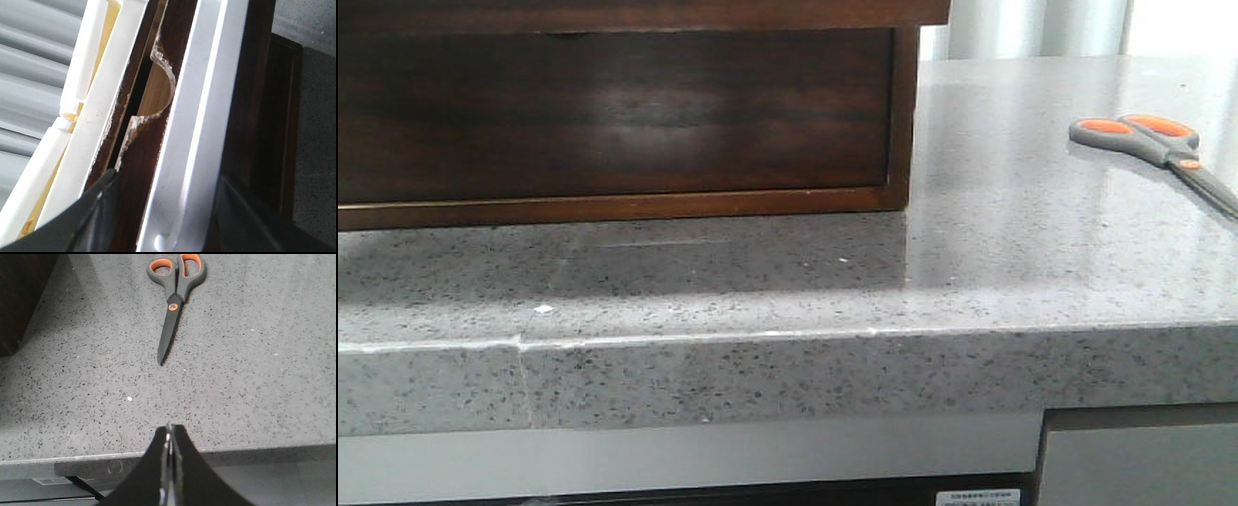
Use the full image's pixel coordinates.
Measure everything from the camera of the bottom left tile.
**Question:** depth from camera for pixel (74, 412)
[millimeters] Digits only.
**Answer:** 234

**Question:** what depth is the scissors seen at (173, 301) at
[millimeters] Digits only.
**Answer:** 302

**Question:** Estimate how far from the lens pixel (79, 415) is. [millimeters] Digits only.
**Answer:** 231

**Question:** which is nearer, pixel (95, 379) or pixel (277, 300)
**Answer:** pixel (95, 379)

